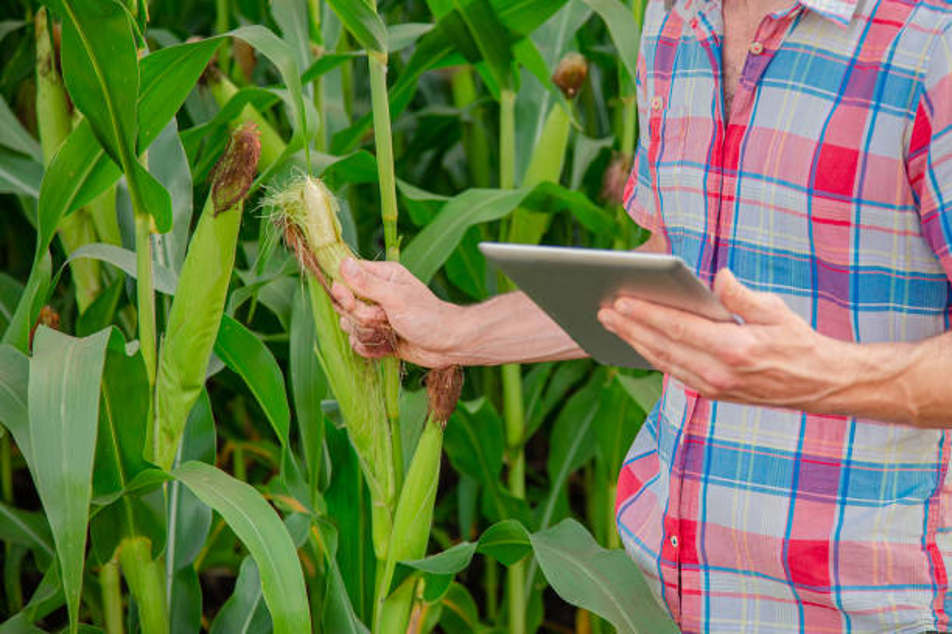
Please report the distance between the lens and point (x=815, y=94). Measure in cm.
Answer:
122.0 cm
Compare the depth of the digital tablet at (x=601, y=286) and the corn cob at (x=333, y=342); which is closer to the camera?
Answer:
The digital tablet
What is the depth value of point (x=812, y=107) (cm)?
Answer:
122.2 cm
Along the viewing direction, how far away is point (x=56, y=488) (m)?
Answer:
1.297 m
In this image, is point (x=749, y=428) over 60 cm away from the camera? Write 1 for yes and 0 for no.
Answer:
1
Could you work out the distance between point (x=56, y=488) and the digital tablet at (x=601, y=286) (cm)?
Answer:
46.2 cm
